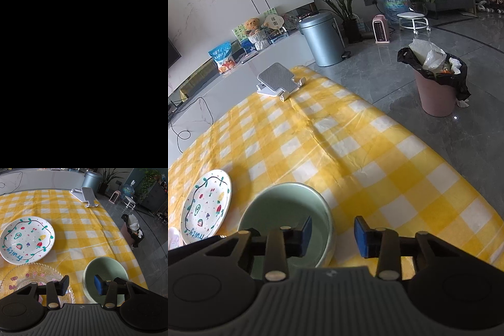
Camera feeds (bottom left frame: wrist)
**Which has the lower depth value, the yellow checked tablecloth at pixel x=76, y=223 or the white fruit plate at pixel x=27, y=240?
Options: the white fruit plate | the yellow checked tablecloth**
the white fruit plate

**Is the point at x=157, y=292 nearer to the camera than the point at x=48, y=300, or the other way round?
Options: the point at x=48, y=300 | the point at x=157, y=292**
the point at x=48, y=300

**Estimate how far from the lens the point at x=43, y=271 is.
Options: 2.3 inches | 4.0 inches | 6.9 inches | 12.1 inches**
6.9 inches

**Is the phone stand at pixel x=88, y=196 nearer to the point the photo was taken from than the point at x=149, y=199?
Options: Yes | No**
Yes

